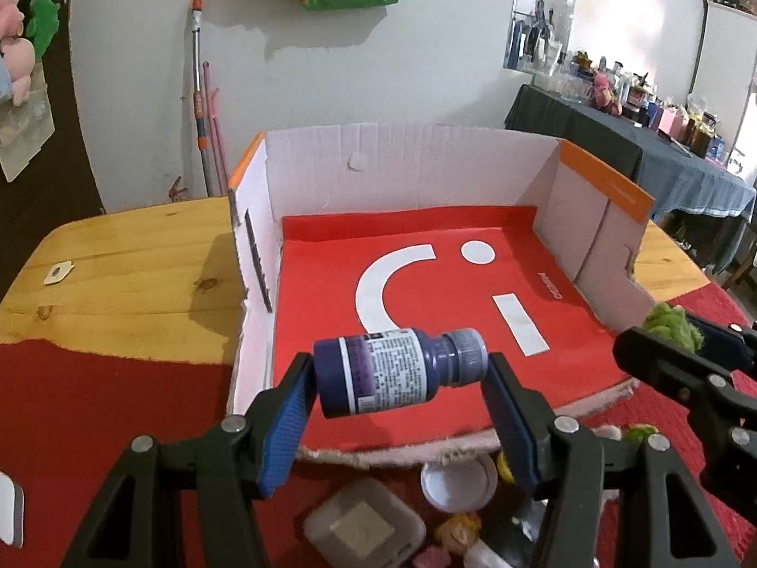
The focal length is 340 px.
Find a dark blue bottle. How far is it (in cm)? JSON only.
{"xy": [393, 372], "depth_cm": 9.9}
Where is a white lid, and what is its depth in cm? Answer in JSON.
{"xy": [456, 483], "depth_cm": 15.4}
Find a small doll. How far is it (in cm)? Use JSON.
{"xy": [456, 535], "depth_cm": 12.2}
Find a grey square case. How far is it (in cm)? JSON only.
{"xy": [363, 535], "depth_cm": 12.0}
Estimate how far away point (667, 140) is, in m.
0.89
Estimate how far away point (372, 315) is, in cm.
24.6
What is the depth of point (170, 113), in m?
0.94
